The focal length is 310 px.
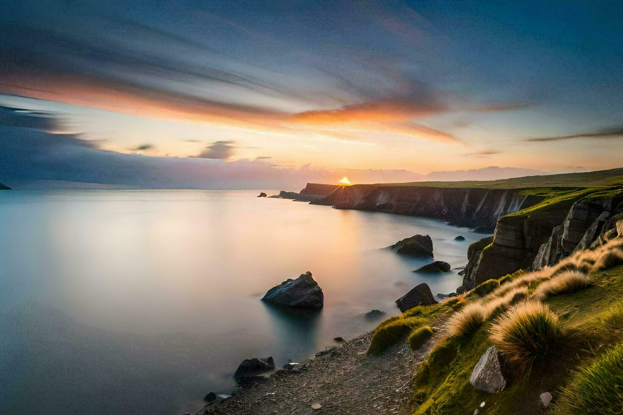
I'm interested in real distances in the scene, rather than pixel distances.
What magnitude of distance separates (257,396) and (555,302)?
12.9m

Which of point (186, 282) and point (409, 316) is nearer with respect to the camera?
point (409, 316)

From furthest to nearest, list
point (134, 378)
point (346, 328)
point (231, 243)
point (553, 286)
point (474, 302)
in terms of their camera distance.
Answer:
point (231, 243), point (346, 328), point (134, 378), point (474, 302), point (553, 286)

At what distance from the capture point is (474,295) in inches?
678

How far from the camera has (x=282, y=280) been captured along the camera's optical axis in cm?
4091

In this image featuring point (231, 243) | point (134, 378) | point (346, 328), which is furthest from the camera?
point (231, 243)

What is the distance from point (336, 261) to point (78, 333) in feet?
119

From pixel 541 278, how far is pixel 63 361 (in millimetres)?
27737

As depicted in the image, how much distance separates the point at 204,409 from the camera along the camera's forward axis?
48.6 feet

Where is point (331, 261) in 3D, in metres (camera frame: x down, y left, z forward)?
(9.10, -3.32, 52.53)

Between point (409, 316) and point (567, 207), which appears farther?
point (567, 207)

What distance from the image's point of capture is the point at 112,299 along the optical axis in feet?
108

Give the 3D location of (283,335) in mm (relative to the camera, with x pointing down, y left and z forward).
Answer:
(9636, 2125, 23531)

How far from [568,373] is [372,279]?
36244mm

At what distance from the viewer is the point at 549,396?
505cm

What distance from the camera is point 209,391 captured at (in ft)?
54.3

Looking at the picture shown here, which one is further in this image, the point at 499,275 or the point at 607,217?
the point at 499,275

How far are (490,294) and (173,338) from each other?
21.5m

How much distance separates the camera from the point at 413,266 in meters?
46.7

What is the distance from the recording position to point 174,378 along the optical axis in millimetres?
18047

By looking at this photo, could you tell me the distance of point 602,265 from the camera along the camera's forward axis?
10.4 metres

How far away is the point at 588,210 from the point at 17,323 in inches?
1760

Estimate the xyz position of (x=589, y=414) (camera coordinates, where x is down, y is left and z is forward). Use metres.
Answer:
(2.69, -3.60, 4.04)
